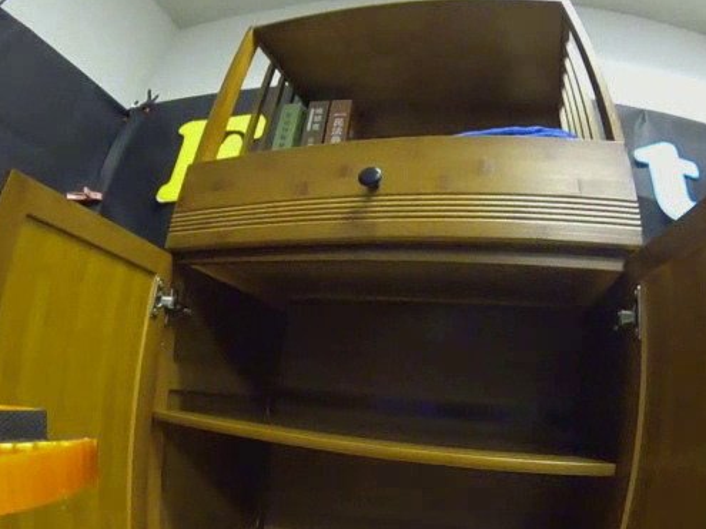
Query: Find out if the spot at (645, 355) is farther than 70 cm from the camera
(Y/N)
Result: N
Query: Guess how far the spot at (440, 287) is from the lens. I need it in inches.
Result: 24.4 in
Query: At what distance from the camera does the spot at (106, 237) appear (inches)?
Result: 18.1 in
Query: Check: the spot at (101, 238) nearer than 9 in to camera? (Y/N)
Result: N
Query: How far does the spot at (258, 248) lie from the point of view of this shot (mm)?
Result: 539 mm
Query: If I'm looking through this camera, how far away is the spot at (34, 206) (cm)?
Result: 36.7 cm
